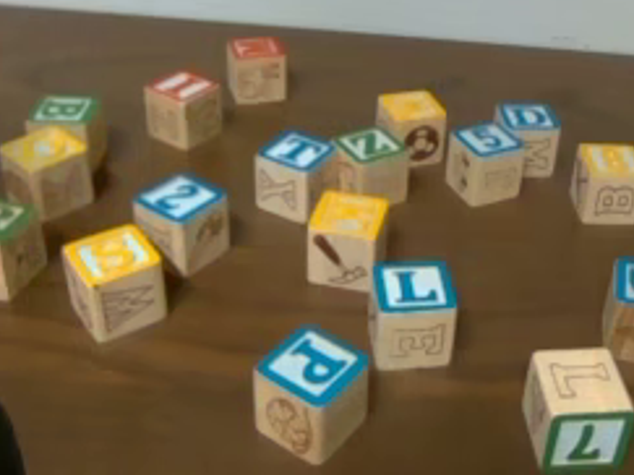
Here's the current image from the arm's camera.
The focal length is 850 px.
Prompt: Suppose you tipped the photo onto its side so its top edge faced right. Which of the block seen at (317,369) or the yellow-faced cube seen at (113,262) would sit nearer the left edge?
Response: The block.

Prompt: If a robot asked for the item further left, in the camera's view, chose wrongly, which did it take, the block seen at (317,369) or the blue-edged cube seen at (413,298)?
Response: The blue-edged cube.

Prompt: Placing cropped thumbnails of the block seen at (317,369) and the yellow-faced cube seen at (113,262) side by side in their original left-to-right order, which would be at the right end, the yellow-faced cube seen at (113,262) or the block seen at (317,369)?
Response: The block.

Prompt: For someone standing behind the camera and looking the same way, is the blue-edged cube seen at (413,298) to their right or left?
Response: Right.

